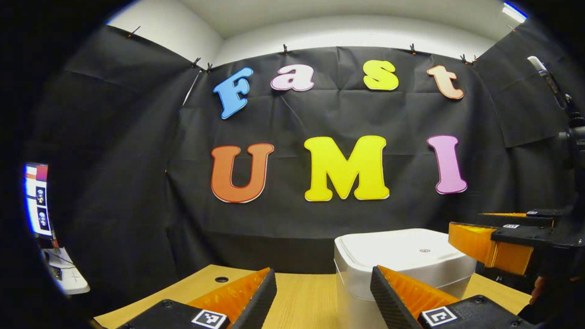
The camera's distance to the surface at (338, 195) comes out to 69 cm.
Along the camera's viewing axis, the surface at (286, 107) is 86 cm out.
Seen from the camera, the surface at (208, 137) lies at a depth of 88 cm.
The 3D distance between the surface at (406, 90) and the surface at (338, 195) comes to 66 cm.
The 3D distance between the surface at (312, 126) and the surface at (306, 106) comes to 13 cm.
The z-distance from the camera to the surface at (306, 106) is 84 cm.
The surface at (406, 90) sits 77 cm from the camera.
